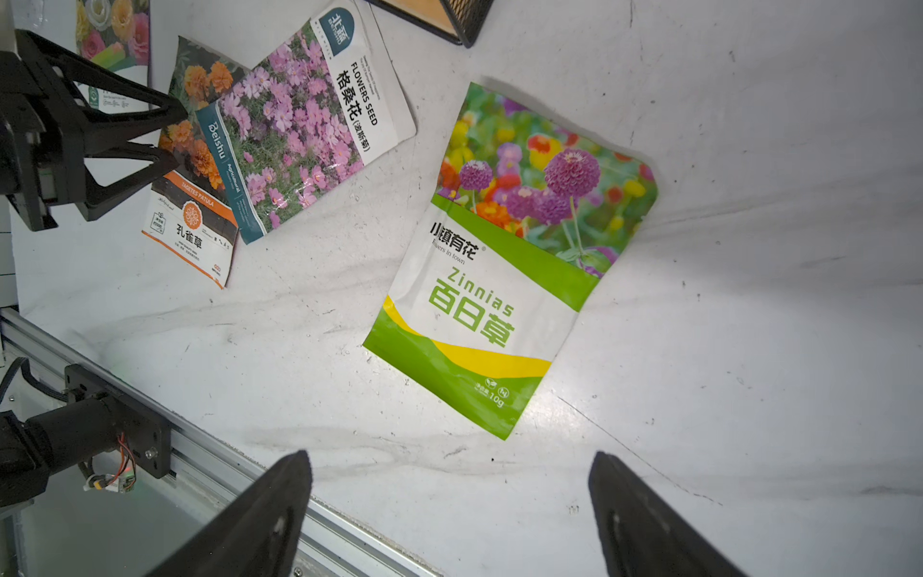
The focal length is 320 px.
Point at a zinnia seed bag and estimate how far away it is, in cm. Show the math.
Location: (543, 201)
Edge pixels: (441, 398), (568, 131)
Span in pixels = √((568 − 441)² + (398 − 131)²) = 296 px
Actual span ≈ 18.3 cm
Depth = focal length × actual span ÷ span in pixels = 320 × 18.3 ÷ 296 = 19.8 cm
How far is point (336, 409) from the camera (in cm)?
28.2
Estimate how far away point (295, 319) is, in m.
0.287
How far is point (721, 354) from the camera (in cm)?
17.8
